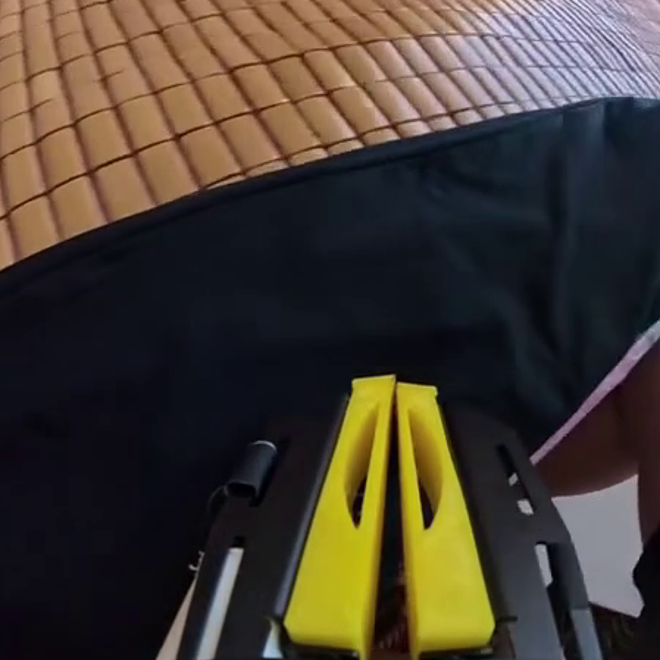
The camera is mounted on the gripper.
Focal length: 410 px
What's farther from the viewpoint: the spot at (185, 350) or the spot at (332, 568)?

The spot at (185, 350)

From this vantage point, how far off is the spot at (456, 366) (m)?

Around 0.189 meters

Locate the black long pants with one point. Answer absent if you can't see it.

(178, 396)

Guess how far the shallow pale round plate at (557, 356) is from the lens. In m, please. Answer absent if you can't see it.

absent

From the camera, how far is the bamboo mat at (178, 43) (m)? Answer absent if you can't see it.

Around 0.235 meters

